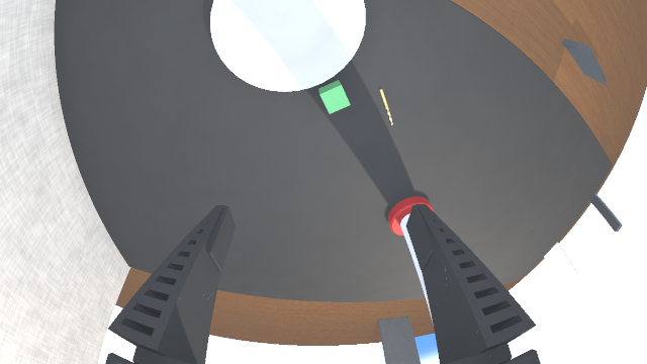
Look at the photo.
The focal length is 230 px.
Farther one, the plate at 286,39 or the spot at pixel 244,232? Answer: spot at pixel 244,232
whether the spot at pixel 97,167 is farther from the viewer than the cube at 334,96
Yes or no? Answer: yes
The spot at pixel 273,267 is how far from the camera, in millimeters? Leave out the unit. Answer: 510
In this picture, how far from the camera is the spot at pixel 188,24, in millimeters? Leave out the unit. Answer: 205
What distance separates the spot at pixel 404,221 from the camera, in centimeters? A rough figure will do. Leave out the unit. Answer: 40
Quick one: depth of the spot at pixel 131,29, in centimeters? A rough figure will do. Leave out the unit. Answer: 19
